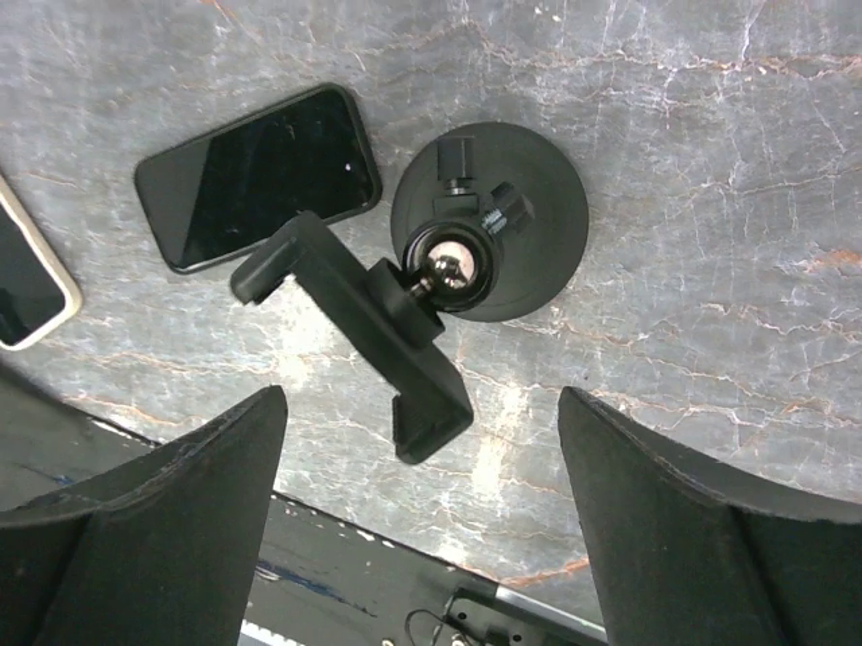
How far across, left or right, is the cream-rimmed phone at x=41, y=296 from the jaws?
26.4 cm to the left
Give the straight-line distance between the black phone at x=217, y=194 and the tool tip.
Approx. 23.6 cm
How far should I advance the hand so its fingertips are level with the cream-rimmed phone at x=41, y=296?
Approx. 16.8 cm
